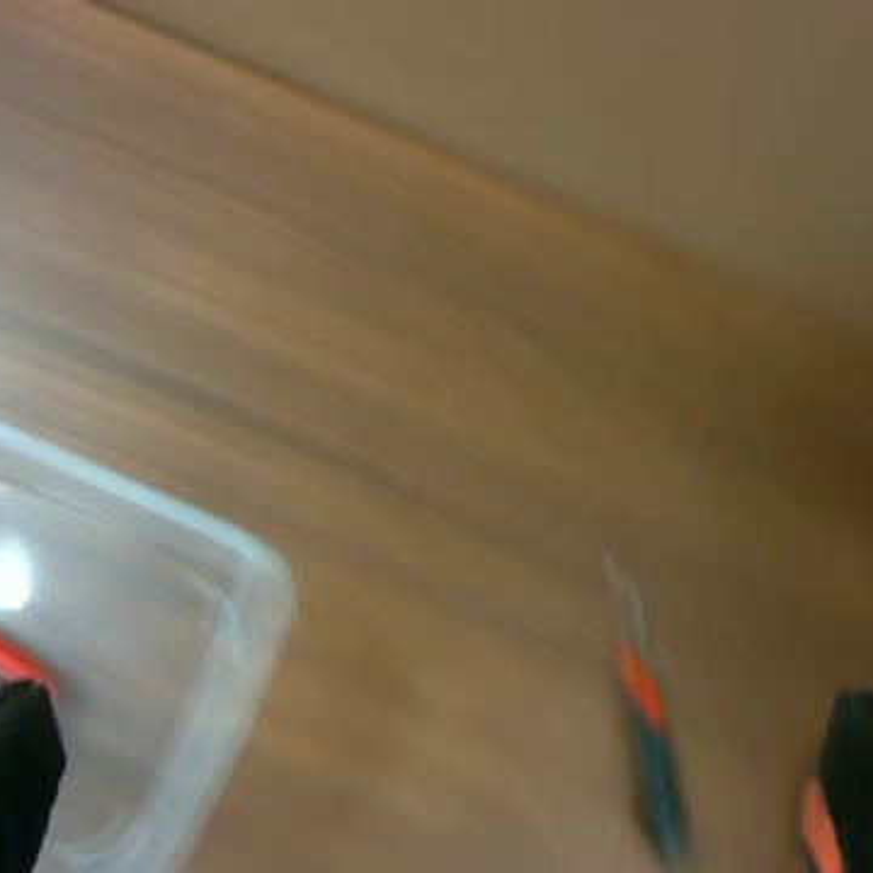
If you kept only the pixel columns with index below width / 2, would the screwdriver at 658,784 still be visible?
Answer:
No
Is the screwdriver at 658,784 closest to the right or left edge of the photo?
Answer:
Right
